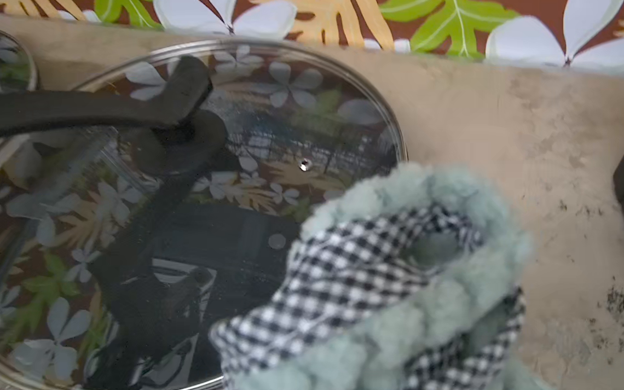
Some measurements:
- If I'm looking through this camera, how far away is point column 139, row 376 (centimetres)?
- 20.8 centimeters
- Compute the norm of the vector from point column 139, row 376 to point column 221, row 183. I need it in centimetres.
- 12.6 centimeters
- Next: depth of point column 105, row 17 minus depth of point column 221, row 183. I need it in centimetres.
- 42.2 centimeters
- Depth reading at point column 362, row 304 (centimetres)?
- 6.4 centimeters
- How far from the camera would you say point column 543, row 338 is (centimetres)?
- 25.1 centimeters
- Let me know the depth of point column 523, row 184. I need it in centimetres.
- 34.9 centimeters
